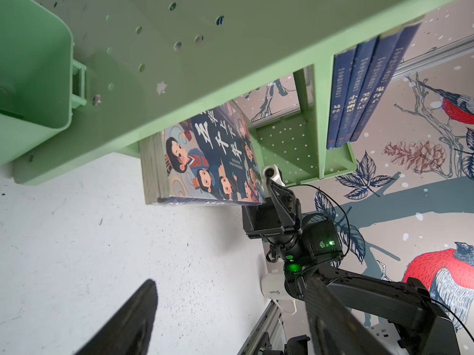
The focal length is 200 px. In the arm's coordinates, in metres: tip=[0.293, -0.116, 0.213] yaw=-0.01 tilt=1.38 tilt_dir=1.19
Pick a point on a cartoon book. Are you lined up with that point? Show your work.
Cartoon book: pixel (212, 154)
Where the gripper would land, going straight down: (10, 316)
Gap right in the picture ~ 0.043 m
Gap up in the picture ~ 0.139 m
Picture right, in the arm's axes = (cos(yaw), sin(yaw)) = (cos(-0.01), sin(-0.01)) = (1.000, -0.010)
Picture up, in the arm's axes = (-sin(yaw), cos(yaw)) = (0.010, 1.000)
Move = gap right * picture right + gap up * picture up = 0.043 * (1.000, -0.010) + 0.139 * (0.010, 1.000) = (0.044, 0.139) m
New position = tip + move = (0.293, -0.116) + (0.044, 0.139) = (0.337, 0.023) m
Length of the move = sqrt(0.044**2 + 0.139**2) = 0.146 m
Lined up (within 0.02 m)? 0.146 >= 0.02, so no
